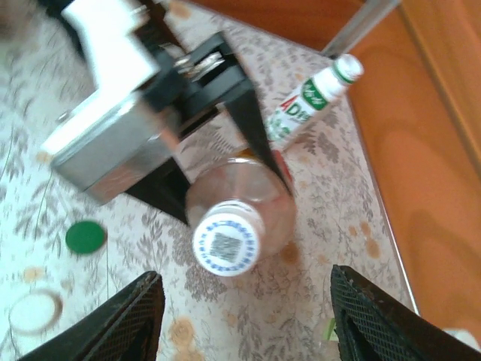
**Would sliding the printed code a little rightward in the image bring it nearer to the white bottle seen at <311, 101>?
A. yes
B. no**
A

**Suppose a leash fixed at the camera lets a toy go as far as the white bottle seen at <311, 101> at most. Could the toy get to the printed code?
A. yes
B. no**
A

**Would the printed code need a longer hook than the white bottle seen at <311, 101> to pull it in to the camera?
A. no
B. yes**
A

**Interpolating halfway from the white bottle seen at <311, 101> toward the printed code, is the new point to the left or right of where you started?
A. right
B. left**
B

